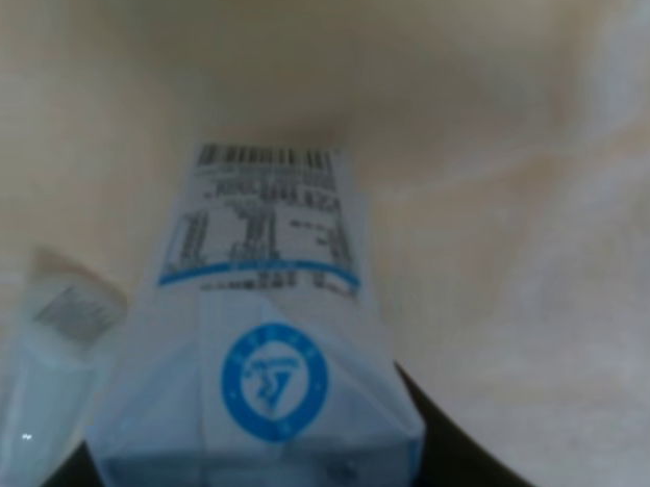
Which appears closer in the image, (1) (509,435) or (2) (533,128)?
(2) (533,128)

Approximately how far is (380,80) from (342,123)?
0.067ft

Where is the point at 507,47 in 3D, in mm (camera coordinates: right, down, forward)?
(48, -52, 171)

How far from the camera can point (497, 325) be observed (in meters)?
0.22

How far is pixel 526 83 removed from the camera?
6.82 inches

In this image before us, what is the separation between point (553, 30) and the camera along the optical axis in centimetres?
16.3

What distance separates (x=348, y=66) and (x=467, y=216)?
0.06m

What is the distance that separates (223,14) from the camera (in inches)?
8.09

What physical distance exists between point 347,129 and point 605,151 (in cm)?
7.7

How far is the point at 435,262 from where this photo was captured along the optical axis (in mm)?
219

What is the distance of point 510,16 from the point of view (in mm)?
166

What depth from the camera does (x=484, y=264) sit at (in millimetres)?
210

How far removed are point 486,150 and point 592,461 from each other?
126 mm

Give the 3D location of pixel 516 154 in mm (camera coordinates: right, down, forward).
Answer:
(55, -26, 185)

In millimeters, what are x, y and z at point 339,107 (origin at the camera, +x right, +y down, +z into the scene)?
(4, -43, 204)

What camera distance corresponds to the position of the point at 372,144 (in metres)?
0.21

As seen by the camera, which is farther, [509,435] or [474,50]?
[509,435]

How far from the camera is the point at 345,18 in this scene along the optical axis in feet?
0.61

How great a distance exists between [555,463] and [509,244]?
9.6cm

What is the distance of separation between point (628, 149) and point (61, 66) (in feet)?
0.60
